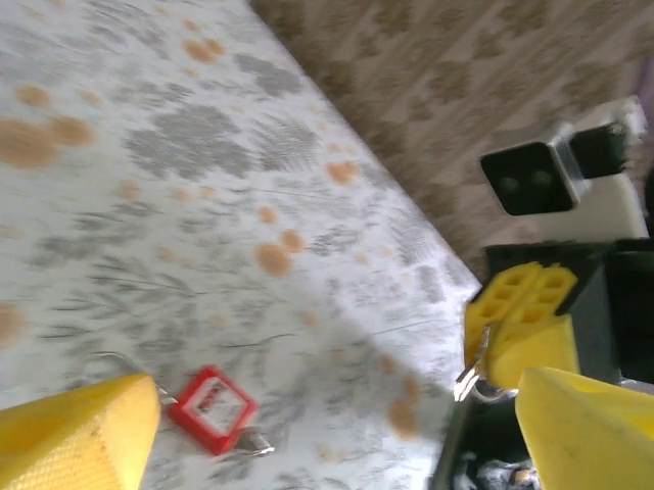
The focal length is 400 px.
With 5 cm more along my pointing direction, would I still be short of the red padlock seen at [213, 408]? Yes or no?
Yes.

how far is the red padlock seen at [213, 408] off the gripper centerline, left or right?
I'd say 0.078 m to the left.

